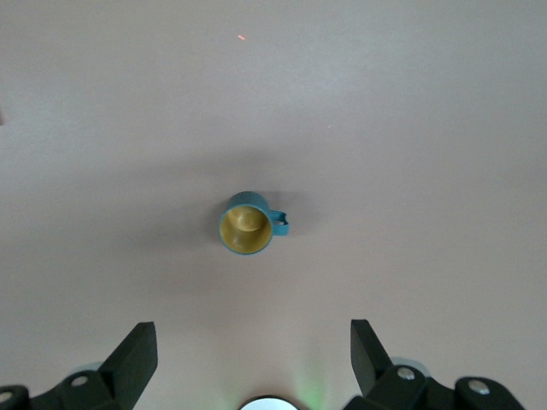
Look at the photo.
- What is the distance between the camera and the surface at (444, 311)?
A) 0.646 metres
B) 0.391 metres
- A
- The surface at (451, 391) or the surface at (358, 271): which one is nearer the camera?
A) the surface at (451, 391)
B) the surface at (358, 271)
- A
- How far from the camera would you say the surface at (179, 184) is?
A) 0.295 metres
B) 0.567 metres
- B
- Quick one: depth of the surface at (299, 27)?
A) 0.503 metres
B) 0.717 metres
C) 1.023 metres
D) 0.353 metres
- A
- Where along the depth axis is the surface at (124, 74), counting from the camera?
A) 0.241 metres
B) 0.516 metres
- B
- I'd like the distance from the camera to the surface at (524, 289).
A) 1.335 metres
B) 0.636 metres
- B
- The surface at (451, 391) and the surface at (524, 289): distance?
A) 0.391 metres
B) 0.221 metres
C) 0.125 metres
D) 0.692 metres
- D
